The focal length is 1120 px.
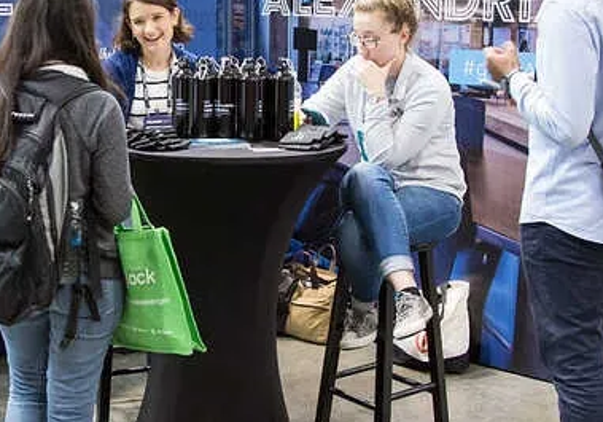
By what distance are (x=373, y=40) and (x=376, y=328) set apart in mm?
851

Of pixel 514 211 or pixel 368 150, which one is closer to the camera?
pixel 368 150

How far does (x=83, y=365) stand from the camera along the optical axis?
2466 mm

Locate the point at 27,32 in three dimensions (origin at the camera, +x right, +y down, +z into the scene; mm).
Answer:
(-577, -376, 2343)

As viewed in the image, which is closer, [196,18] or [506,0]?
[506,0]

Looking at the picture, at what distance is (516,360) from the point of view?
4.11m

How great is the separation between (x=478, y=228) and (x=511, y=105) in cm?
49

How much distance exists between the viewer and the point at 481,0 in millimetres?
4045

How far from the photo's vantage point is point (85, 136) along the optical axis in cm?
233

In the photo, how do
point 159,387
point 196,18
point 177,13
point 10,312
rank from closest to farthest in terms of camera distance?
point 10,312
point 159,387
point 177,13
point 196,18

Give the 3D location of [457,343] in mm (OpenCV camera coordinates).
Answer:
(553, 467, 4036)

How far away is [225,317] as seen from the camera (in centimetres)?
281

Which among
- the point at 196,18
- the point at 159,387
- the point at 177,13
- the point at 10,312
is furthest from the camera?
the point at 196,18

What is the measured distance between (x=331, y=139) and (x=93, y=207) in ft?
2.35

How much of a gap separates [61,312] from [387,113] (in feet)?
3.91

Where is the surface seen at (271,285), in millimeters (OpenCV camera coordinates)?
(-77, 189, 2875)

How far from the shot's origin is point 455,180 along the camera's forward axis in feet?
10.6

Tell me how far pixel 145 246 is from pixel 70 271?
0.54 ft

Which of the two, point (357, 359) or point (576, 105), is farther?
point (357, 359)

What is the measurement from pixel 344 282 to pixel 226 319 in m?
0.48

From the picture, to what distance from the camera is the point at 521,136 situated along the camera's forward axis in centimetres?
399

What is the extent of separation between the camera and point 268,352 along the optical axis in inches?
115

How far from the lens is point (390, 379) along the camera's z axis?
3154 mm
